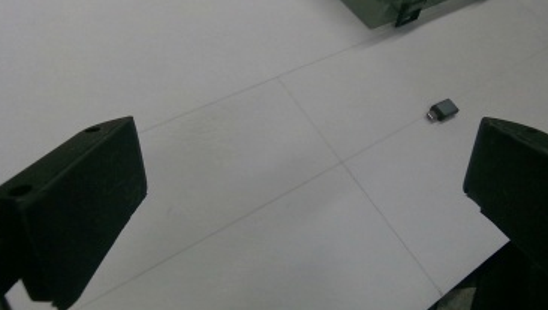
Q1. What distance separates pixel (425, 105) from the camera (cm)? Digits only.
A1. 27.3

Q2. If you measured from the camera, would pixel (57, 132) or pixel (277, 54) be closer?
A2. pixel (57, 132)

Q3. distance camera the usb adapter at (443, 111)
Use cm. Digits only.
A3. 26.2

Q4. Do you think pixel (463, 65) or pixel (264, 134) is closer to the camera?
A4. pixel (264, 134)

